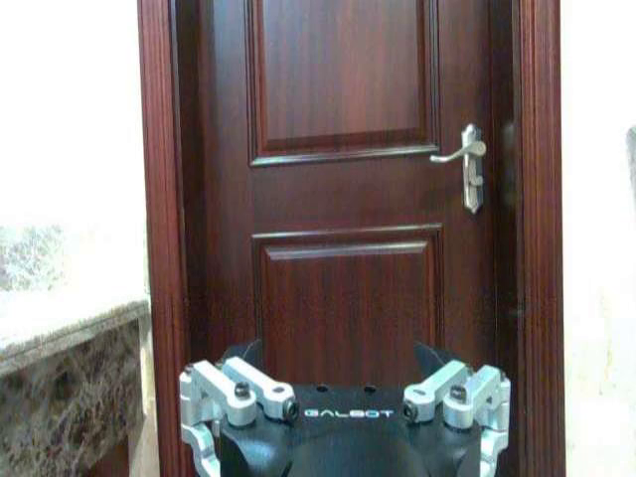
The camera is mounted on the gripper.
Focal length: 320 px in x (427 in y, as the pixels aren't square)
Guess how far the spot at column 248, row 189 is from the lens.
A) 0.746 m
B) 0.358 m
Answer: A
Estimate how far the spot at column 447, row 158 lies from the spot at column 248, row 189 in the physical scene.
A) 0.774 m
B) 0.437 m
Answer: B
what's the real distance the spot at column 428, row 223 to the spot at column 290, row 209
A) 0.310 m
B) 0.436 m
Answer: A
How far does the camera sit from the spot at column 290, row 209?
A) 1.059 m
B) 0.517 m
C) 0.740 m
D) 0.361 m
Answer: C
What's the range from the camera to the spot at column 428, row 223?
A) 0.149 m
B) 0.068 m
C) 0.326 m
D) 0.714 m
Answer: D
